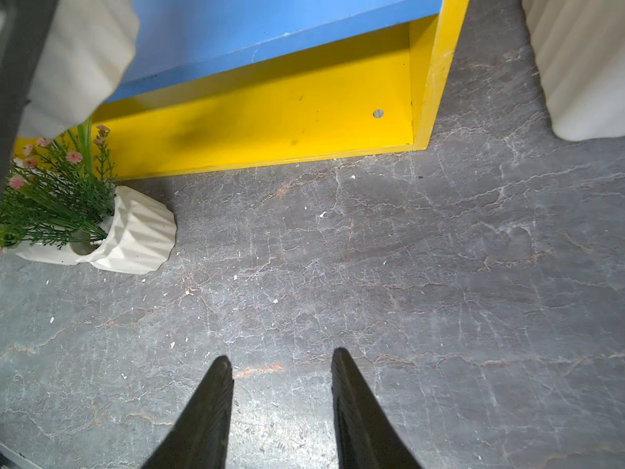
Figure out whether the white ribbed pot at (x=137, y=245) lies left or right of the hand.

left

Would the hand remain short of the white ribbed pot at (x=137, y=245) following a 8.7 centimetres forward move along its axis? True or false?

true

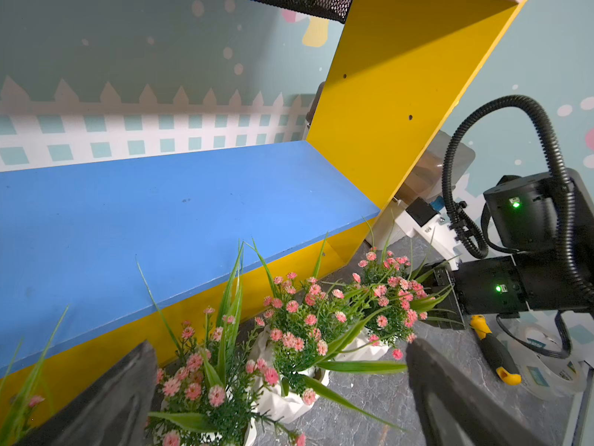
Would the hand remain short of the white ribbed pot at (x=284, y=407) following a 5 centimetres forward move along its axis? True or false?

true

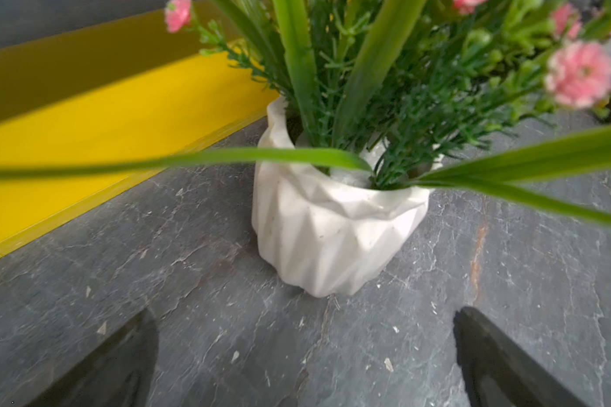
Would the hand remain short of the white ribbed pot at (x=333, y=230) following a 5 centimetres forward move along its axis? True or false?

false

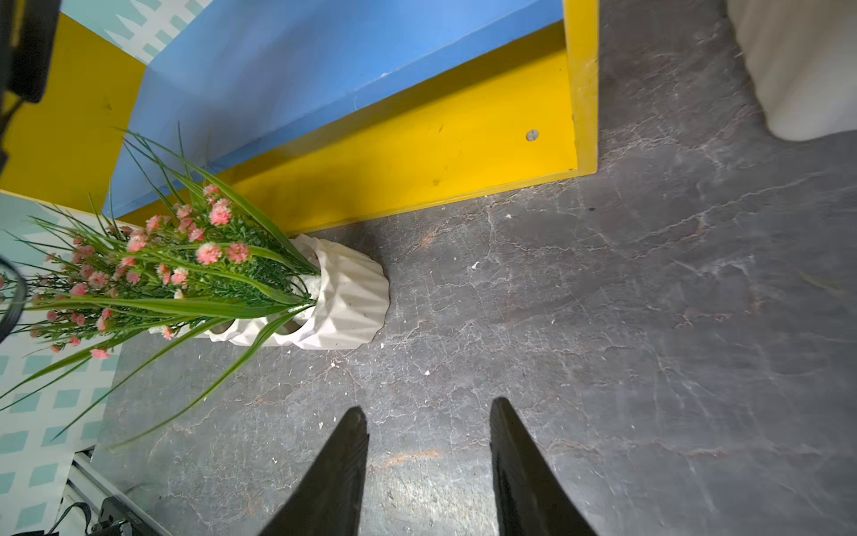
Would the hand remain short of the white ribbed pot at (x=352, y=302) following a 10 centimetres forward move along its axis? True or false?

true

